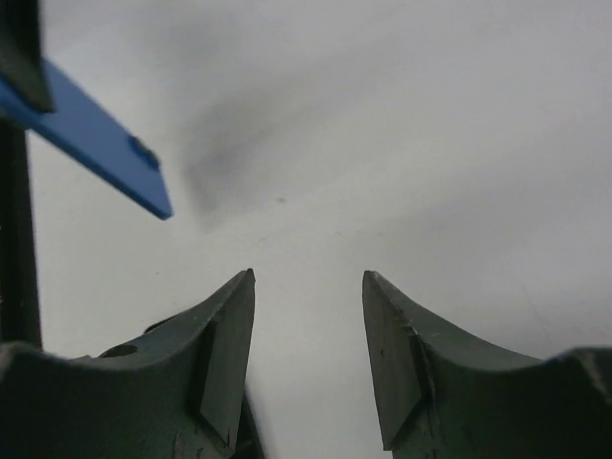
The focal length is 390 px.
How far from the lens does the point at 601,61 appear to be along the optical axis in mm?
296

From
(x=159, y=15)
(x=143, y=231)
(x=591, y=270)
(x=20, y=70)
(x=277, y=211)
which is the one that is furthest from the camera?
(x=159, y=15)

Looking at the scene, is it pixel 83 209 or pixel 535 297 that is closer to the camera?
pixel 535 297

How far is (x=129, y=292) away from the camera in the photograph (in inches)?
13.19

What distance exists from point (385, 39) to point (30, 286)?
400 millimetres

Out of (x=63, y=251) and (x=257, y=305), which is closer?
(x=257, y=305)

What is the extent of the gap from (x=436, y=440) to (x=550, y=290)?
24.1 centimetres

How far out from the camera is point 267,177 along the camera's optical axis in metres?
0.34

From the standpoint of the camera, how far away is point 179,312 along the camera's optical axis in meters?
0.32

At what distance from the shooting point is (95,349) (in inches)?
12.89

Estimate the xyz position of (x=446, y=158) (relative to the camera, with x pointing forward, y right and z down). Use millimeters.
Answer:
(303, 111, -56)

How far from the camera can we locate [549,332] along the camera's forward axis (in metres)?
0.25

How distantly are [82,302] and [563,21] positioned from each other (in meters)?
0.47

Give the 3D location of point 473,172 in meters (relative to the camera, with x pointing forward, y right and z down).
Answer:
(0.295, 0.128, -0.044)

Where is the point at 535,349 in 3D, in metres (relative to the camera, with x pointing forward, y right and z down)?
(0.252, 0.153, 0.080)

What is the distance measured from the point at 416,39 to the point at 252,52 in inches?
6.01

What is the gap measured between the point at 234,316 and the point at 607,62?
0.35 meters

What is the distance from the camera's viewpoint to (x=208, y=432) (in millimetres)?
85

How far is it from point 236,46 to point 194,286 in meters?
0.24

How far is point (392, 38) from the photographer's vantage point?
0.34m

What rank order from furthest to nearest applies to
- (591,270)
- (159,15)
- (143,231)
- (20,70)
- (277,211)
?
1. (159,15)
2. (143,231)
3. (277,211)
4. (591,270)
5. (20,70)

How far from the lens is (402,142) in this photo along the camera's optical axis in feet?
1.03

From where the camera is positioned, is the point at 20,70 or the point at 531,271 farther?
the point at 531,271
